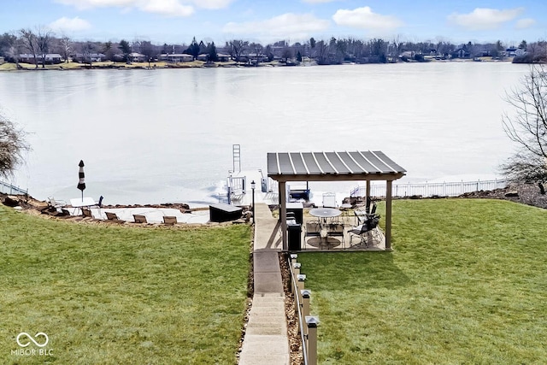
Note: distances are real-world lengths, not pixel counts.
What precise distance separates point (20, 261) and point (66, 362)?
532cm

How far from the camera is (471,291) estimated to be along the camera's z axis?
9.78m

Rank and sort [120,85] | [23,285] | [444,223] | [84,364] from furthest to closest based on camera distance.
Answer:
[120,85] → [444,223] → [23,285] → [84,364]

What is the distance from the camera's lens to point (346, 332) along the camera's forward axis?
7.74m

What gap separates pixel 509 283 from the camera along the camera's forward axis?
10312mm

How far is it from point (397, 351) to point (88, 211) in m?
11.8

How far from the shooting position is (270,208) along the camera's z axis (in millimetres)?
18625

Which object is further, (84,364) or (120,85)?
(120,85)

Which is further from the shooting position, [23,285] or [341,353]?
[23,285]

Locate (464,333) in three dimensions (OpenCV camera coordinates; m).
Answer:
(2.86, 2.27, 7.76)

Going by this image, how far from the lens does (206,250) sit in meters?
12.2

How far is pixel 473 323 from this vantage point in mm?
8164

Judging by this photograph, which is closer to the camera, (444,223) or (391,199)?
(391,199)

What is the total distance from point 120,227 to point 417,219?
857cm

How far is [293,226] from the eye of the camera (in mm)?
12234

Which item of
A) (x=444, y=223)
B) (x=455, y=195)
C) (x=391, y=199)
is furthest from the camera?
(x=455, y=195)

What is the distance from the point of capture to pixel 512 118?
1565 inches

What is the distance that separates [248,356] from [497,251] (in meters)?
8.04

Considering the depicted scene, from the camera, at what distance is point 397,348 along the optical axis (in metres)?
7.21

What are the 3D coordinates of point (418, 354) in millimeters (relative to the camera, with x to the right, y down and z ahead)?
(1974, 2341, 7055)

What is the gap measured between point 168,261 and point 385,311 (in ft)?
16.5

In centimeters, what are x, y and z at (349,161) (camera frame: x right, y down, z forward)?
(195, -53, 1332)

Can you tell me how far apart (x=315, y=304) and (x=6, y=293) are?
5.39 meters
